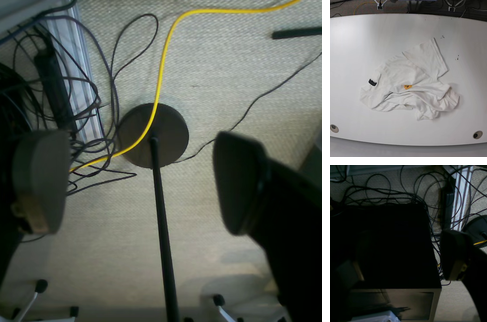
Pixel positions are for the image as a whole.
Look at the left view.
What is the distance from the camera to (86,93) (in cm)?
61.0

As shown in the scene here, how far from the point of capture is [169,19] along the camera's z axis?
548mm

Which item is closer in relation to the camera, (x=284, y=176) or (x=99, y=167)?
(x=284, y=176)

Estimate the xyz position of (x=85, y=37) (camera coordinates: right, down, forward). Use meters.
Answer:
(-0.175, -0.284, 0.549)

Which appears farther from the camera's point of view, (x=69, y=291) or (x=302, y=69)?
(x=69, y=291)

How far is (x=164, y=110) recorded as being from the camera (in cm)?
67.8

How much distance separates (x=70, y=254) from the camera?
1.149 m

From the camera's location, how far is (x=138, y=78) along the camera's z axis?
2.062 feet

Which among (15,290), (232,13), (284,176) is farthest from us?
(15,290)

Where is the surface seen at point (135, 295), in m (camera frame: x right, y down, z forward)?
(-0.165, 0.844, 1.527)

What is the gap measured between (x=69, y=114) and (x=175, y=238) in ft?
2.485

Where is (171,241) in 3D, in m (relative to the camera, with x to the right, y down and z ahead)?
(0.046, 0.375, 1.146)

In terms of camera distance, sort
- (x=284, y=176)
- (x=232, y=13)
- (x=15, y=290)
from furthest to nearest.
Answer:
1. (x=15, y=290)
2. (x=232, y=13)
3. (x=284, y=176)

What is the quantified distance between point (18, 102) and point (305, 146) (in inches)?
34.64

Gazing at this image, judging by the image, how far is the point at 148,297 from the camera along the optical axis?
1.561m

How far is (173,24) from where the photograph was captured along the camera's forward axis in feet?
1.819

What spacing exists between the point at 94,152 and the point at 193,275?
3.323 feet

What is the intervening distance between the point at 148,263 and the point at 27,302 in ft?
2.777

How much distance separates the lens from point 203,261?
4.253ft

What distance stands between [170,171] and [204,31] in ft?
1.452

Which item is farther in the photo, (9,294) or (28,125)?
(9,294)

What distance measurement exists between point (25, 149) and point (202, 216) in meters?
1.018

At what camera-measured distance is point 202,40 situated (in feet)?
1.933
